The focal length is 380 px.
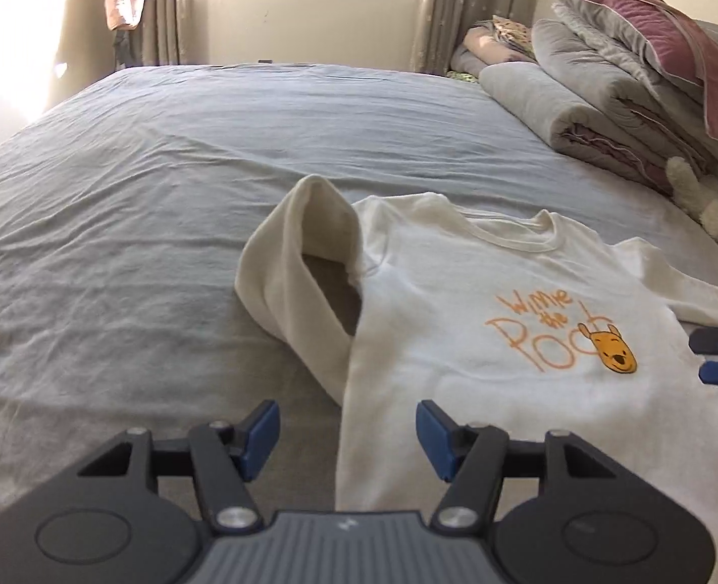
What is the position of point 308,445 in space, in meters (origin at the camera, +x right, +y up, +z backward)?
(-0.026, -0.080, -0.185)

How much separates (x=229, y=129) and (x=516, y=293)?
504 mm

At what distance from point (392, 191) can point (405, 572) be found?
39.8cm

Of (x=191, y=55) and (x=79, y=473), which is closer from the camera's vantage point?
(x=79, y=473)

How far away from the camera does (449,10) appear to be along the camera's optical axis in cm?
174.2

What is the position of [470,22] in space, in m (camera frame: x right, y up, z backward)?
(0.690, 1.664, -1.809)

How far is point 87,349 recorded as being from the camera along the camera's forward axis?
206 millimetres

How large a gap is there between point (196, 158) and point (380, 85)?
691mm

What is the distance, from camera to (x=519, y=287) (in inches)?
11.95

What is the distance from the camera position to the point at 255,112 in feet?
2.111

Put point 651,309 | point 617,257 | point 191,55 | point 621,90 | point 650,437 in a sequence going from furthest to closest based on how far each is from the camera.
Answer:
point 191,55
point 621,90
point 617,257
point 651,309
point 650,437

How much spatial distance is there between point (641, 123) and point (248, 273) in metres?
0.867

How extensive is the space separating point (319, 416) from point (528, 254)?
0.263 metres

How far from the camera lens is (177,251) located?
29.7cm

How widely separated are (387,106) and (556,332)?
0.650 metres

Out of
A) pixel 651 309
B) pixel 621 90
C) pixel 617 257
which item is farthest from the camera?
pixel 621 90

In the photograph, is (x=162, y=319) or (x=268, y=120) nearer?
(x=162, y=319)

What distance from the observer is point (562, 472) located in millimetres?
68

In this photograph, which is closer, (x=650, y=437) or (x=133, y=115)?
(x=650, y=437)

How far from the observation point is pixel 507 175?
51.7cm

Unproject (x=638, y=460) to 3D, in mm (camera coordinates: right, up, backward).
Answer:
(188, -107, -180)

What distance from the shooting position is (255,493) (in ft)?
0.524

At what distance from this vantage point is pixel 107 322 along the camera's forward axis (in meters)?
0.228
